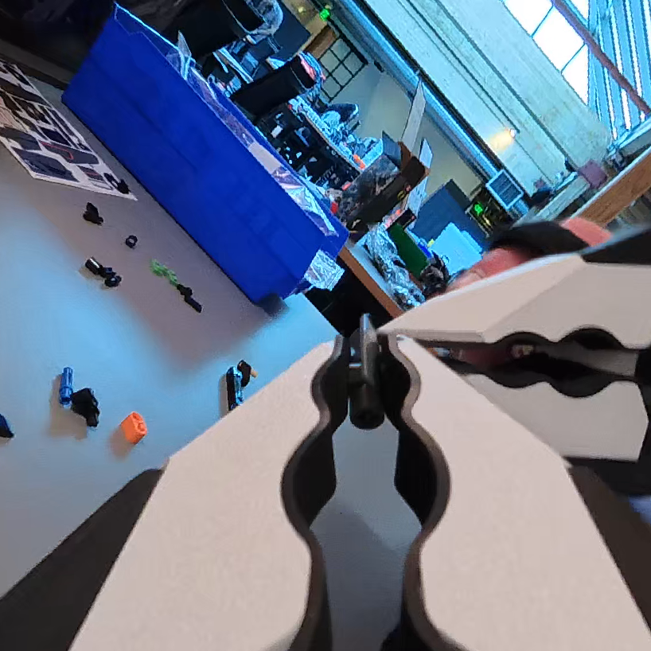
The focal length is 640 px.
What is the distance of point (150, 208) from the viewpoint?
2.077 ft

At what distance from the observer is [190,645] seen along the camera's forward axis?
0.066 meters

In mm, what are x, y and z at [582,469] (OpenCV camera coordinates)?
(38, 22, 89)

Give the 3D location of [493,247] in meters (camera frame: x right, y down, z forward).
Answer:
(0.063, -0.026, 0.241)

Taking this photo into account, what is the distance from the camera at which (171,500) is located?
88 millimetres

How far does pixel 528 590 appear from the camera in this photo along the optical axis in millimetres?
70

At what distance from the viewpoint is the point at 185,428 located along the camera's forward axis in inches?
14.82

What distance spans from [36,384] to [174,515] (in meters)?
0.245

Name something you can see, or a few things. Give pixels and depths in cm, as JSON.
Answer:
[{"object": "black connector", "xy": [364, 394], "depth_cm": 13.3}]

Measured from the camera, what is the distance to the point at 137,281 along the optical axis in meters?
0.483

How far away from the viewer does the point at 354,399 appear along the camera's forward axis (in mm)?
134

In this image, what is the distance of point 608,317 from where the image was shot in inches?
7.37
